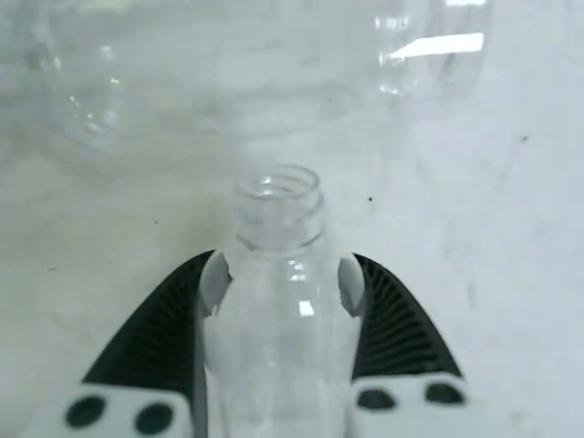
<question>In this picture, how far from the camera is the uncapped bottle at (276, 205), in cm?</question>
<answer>approximately 13.1 centimeters</answer>
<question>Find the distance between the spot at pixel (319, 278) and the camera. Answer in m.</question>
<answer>approximately 0.137 meters</answer>
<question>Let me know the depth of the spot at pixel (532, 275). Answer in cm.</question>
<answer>approximately 14.4 centimeters</answer>
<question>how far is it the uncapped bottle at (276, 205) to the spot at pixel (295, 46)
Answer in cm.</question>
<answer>approximately 4.8 centimeters</answer>
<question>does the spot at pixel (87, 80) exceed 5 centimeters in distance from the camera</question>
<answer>yep</answer>
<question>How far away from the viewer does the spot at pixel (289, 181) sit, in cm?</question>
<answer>approximately 13.1 centimeters</answer>
